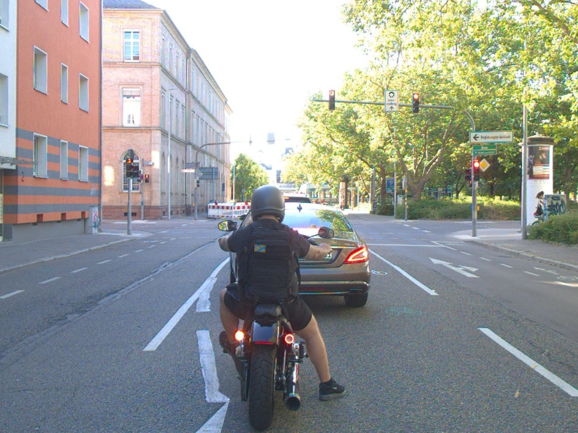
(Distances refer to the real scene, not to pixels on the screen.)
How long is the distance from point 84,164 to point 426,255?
52.3 ft

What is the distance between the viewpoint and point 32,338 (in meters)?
8.10

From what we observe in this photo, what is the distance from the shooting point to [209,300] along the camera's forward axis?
35.7 feet

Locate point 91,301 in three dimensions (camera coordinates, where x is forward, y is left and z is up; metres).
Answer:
(10.94, 3.02, -1.24)

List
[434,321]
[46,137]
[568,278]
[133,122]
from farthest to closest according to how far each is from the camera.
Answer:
1. [133,122]
2. [46,137]
3. [568,278]
4. [434,321]

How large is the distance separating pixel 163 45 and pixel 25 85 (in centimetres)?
2762

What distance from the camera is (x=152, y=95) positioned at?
4812 cm

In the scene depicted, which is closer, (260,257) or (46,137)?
(260,257)

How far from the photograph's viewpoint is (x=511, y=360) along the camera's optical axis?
6891mm

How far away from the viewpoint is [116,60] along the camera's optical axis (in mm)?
48085

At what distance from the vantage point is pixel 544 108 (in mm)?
52100

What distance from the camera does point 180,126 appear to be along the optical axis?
57245 mm

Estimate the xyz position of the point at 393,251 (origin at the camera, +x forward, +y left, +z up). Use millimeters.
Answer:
(20962, -3108, -1007)

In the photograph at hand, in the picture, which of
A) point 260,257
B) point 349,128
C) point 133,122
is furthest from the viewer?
point 349,128

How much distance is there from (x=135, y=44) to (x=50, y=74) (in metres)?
24.7

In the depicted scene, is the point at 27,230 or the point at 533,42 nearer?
the point at 27,230

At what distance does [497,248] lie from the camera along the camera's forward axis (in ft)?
77.9

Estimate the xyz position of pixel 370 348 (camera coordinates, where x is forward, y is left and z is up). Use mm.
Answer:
(7293, -833, -1293)

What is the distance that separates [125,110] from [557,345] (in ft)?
145

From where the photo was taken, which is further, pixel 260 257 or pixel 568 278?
pixel 568 278

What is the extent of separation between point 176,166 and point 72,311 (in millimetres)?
45947

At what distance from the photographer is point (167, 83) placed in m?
51.3

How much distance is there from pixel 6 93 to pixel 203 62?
44854mm
